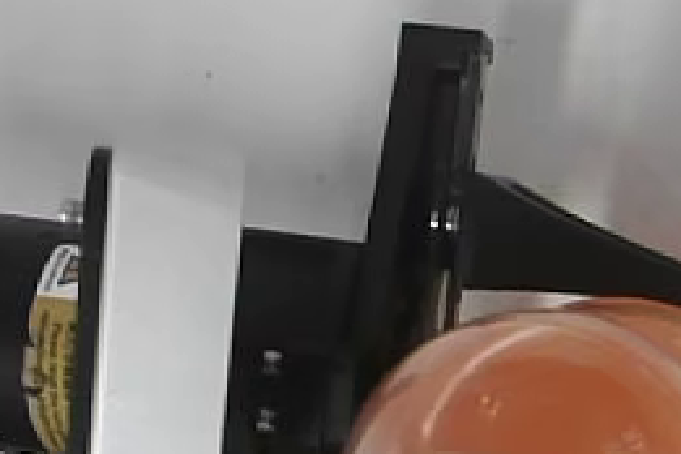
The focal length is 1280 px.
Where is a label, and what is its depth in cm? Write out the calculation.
Pixel: (53, 314)
Endpoints: (41, 446), (60, 246)
Apparent span = sqrt((60 - 41)^2 + (446 - 246)^2) = 201 px
Physical span ≈ 4.6 cm
Distance from the camera = focal length * physical span / apparent span = 1280 * 4.6 / 201 = 29.3 cm
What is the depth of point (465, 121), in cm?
28.3
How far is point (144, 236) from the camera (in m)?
0.21
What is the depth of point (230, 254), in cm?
21.4
